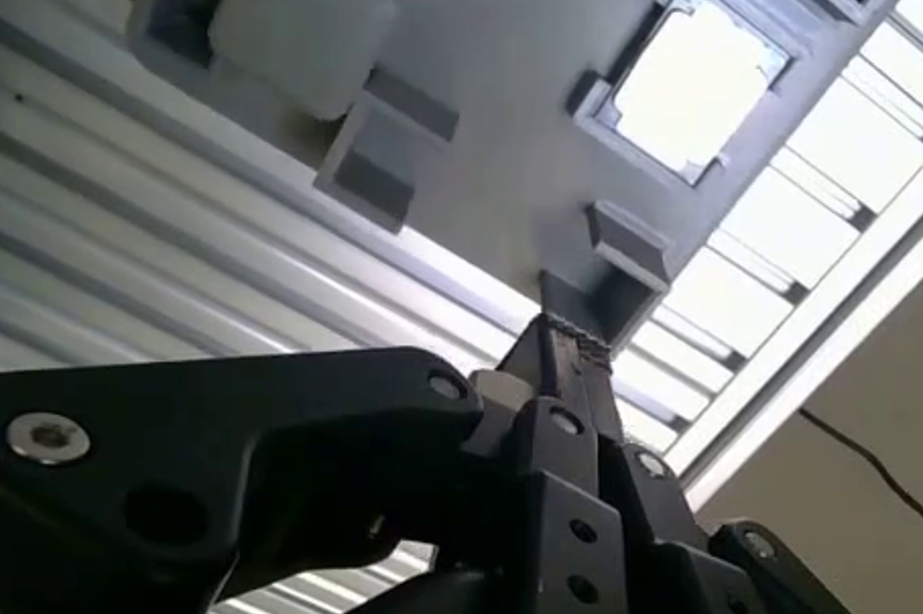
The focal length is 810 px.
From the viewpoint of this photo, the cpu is 27.7 cm away.
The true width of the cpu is 4.4 cm.
